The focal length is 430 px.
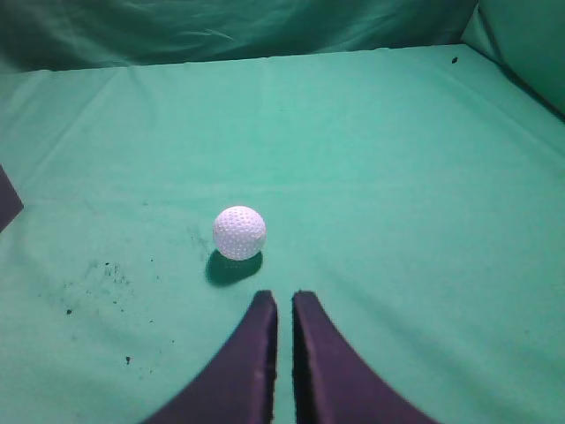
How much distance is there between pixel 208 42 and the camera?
0.681 meters

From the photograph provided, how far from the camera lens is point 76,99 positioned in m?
0.611

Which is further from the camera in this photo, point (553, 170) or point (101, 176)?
point (101, 176)

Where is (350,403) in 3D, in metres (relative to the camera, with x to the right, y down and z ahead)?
(0.010, 0.032, 0.067)

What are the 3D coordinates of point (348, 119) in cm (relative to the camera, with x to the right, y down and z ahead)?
(7.3, -8.7, 49.3)

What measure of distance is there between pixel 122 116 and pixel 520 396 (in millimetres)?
506

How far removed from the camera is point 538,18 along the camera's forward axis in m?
0.482

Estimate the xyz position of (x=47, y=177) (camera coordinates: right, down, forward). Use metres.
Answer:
(-0.242, -0.019, 0.446)

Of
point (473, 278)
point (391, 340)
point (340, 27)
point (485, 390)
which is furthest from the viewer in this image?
point (340, 27)

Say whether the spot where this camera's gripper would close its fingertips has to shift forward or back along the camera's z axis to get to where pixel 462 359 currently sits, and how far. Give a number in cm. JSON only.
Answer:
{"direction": "forward", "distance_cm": 12.8}

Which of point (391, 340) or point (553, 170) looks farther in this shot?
point (553, 170)

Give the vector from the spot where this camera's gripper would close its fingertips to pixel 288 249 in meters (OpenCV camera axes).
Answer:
(0.004, 0.016, 0.212)

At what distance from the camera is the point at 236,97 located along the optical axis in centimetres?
56.9

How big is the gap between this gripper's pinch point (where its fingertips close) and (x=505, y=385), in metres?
0.182

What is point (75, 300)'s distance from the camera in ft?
1.014

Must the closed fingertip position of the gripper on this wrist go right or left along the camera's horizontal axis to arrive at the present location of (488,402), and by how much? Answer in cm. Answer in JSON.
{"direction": "right", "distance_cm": 10.8}

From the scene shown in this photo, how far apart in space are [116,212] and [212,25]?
0.390 metres

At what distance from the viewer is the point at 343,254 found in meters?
0.324

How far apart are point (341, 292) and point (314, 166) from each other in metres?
0.160

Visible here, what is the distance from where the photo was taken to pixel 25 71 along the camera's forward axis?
0.726 meters

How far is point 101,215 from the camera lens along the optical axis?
0.388 meters

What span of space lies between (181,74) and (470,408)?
0.576 meters

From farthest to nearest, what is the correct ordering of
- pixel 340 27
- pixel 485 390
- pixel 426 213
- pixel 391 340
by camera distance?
pixel 340 27, pixel 426 213, pixel 391 340, pixel 485 390

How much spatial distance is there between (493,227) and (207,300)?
220 mm

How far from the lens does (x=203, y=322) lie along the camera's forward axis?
0.284 metres

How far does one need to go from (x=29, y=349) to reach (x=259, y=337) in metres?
0.257

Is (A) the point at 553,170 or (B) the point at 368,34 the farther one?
(B) the point at 368,34
